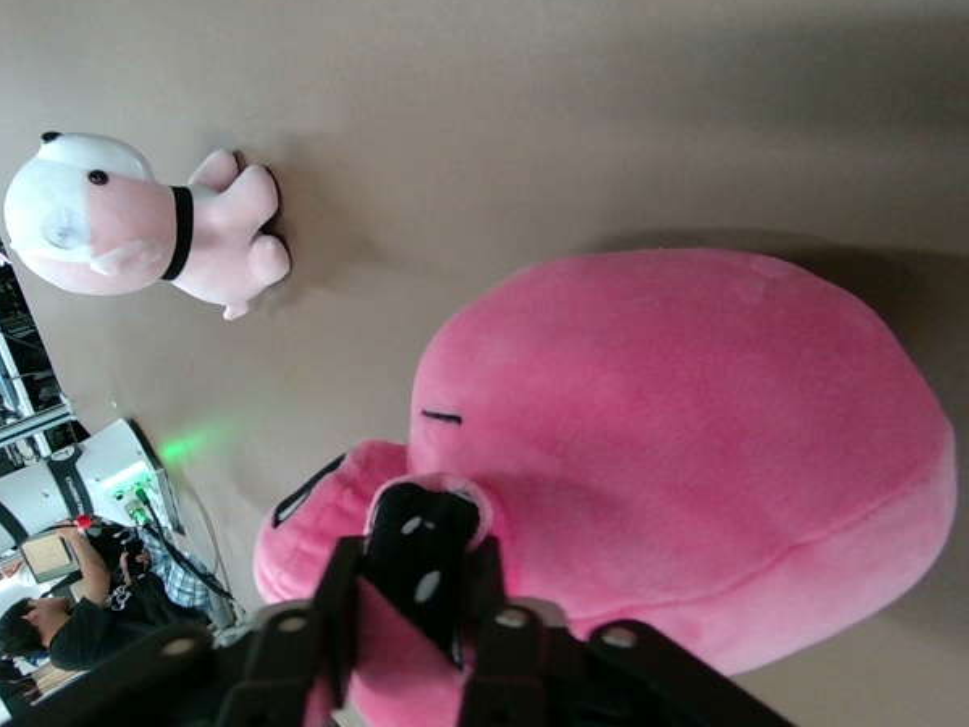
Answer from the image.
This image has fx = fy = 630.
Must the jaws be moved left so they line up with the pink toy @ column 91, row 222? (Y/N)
Y.
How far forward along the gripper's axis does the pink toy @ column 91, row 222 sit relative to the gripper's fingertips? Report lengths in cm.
25.3
